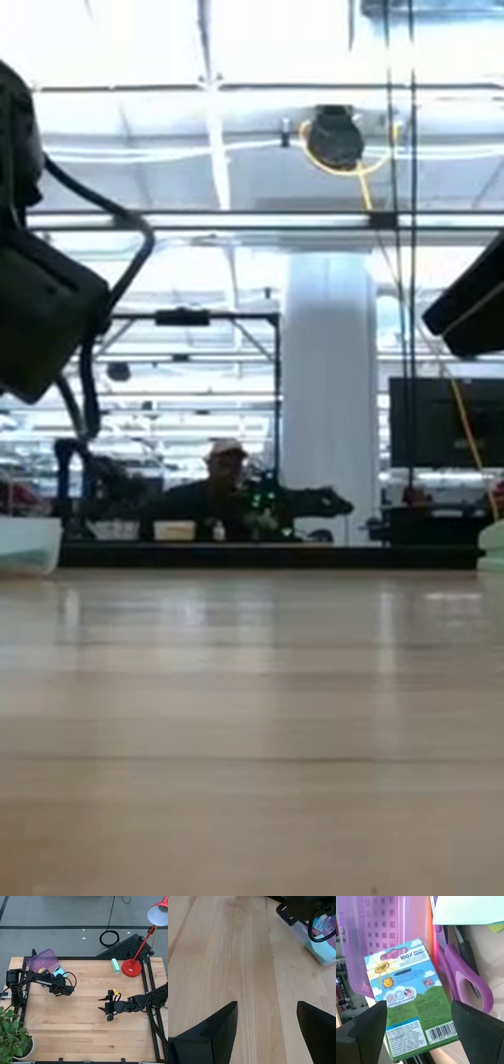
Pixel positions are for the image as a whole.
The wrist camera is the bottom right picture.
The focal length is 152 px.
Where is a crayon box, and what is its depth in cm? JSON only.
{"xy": [410, 997], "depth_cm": 14.8}
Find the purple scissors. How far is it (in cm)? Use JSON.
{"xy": [464, 978], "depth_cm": 14.4}
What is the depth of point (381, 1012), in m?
0.090
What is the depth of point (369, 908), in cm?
24.5
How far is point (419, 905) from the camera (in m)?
0.174
